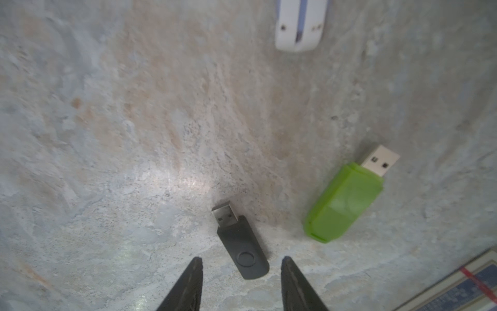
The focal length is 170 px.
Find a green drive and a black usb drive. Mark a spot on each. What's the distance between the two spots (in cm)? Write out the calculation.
Green drive: pixel (344, 204), depth ~ 9.0 cm
Black usb drive: pixel (243, 248), depth ~ 10.8 cm
Offset in the image plane ~ 5.9 cm
Depth offset = 10.8 - 9.0 = 1.8 cm
Straight-line distance = sqrt(offset in the image plane**2 + depth offset**2) = sqrt(5.9**2 + 1.8**2) = 6.2 cm
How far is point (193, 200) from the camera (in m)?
0.105
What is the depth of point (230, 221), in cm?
10.4
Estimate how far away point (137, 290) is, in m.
0.139
